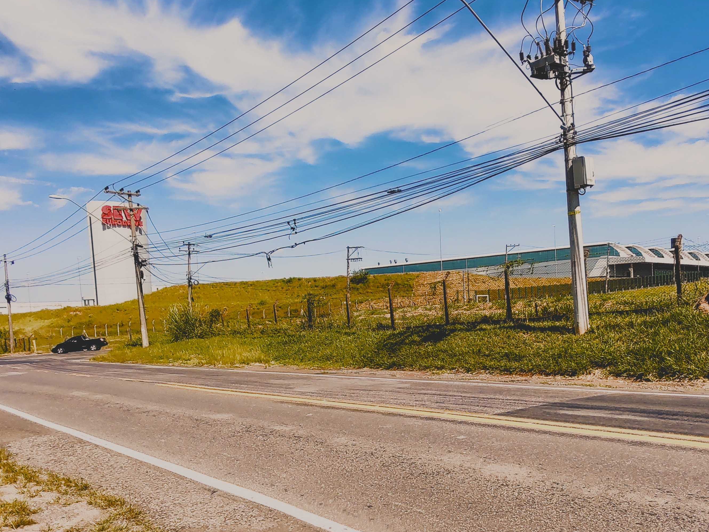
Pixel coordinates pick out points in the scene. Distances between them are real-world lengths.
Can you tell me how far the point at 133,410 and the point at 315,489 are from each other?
6.90 meters

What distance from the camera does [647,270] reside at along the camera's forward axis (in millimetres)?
68089

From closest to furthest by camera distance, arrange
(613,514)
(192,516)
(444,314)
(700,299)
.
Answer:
(613,514) < (192,516) < (700,299) < (444,314)

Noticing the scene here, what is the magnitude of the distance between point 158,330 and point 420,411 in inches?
2133

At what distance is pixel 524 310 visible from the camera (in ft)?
69.8

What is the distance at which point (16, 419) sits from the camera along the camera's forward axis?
420 inches

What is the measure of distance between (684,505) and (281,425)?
18.3 ft

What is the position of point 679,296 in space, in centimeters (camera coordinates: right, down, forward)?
(826, 80, 1316)

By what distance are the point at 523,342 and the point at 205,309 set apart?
139 feet

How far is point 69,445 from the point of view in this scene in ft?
25.6

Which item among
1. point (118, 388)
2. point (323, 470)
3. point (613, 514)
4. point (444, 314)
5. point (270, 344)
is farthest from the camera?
point (270, 344)

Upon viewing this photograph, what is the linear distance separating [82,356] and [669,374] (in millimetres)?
39314

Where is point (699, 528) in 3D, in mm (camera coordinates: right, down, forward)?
(2268, 1725, 3189)

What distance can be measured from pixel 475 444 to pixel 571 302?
36.5 ft

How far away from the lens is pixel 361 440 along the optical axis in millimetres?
6543

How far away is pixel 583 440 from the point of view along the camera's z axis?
18.2ft

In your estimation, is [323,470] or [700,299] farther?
[700,299]

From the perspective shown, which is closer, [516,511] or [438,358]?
[516,511]

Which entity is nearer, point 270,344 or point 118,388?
point 118,388

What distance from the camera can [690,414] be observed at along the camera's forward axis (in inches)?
247

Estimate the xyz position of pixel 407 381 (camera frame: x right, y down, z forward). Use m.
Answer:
(1.21, 2.65, 12.15)

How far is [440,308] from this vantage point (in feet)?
102

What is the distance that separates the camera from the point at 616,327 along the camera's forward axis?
1251 cm
